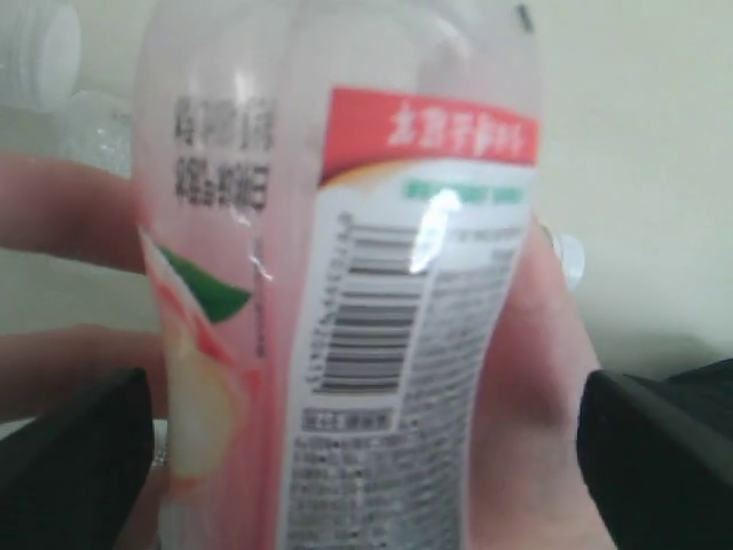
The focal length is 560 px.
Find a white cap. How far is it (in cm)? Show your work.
Position in the image: (568, 246)
Edges: (564, 233), (580, 280)
Span in the image = sqrt((580 - 564)**2 + (280 - 233)**2) = 50 px
True span ~ 2.2 cm
Depth = focal length * true span / span in the image = 560 * 2.2 / 50 = 24.6 cm
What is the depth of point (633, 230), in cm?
29.9
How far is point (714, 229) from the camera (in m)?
0.311
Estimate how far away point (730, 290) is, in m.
0.317
